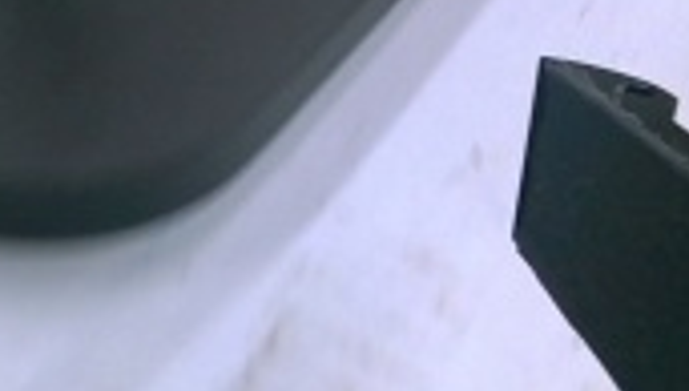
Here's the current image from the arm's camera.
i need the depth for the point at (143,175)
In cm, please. 20.3cm.
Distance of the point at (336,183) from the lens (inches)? 9.8in.
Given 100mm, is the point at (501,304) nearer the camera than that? No.
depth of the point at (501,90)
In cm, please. 28.8cm.
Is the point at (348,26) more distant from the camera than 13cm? Yes.
